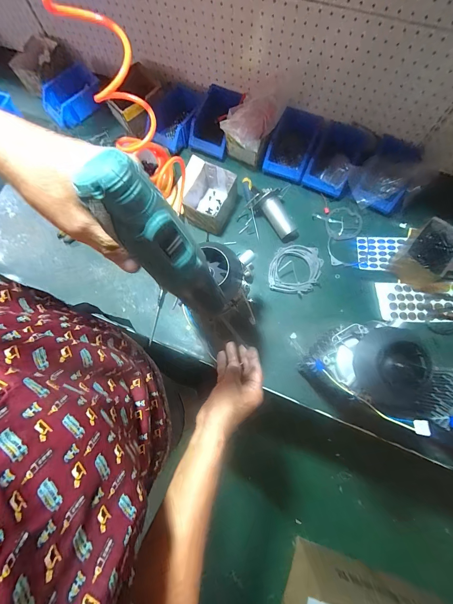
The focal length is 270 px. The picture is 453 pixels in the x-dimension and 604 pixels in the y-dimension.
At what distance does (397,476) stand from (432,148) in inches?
49.89

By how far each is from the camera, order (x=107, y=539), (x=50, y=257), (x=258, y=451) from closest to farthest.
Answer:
(x=107, y=539) < (x=50, y=257) < (x=258, y=451)

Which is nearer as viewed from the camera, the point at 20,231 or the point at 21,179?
the point at 21,179

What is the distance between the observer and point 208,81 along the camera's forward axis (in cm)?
82.8

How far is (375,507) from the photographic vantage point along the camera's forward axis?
117.3 cm

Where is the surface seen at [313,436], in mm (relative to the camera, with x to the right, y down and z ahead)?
(438, 675, 1374)

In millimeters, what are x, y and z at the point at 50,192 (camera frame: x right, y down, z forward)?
(-134, -84, 210)

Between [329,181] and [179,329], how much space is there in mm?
584

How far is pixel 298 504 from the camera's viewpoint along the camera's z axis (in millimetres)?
1227

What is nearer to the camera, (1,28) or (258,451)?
(1,28)

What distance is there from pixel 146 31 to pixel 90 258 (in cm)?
64.6

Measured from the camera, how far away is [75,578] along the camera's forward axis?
0.563ft

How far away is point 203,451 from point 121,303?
1.653 feet

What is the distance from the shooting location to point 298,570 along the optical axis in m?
1.143

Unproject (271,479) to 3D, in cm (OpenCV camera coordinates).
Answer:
(21.5, 84.5, 130.9)

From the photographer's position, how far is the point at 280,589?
112.3cm

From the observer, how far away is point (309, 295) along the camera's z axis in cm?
73.6

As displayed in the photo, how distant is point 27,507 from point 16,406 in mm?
62

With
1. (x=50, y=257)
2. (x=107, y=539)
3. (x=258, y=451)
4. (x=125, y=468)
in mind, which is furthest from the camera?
(x=258, y=451)

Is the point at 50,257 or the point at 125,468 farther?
the point at 50,257

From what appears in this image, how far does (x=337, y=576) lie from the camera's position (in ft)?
3.350

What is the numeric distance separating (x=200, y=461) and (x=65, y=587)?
217 millimetres

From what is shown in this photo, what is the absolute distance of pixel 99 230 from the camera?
233mm
